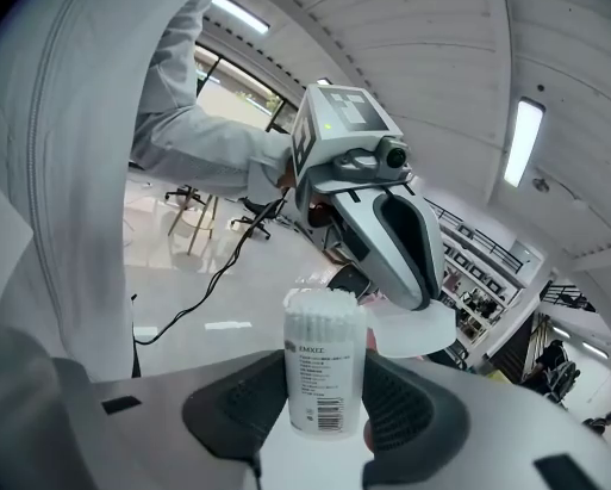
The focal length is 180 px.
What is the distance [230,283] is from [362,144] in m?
1.964

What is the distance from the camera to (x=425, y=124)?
2.152 meters

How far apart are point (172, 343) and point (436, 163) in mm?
4584

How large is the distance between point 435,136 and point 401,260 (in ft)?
11.106

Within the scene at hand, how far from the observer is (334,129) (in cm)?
12.2

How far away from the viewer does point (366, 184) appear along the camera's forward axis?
0.142 m

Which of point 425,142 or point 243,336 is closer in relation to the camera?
point 243,336

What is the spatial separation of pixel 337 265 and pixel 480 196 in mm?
3225

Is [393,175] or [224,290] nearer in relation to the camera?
[393,175]

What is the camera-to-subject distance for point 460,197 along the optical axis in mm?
2771

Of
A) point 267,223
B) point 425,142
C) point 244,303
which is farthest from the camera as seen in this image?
point 267,223

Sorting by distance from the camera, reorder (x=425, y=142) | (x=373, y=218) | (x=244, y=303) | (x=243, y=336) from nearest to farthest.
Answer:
1. (x=373, y=218)
2. (x=243, y=336)
3. (x=244, y=303)
4. (x=425, y=142)

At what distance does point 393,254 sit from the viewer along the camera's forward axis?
0.109m

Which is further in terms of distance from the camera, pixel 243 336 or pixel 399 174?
pixel 243 336

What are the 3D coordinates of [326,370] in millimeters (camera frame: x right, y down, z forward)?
(9, 56, 69)

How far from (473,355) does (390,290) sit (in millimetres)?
3797

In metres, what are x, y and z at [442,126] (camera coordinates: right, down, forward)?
(1.865, -1.737, 1.922)

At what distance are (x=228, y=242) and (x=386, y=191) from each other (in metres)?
2.615

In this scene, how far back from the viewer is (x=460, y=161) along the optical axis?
2.257m

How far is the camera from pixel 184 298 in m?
1.379

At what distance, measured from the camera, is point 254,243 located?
2881 millimetres

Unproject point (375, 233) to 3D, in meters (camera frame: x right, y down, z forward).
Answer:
(0.047, -0.009, 0.117)

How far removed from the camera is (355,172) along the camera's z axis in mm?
139
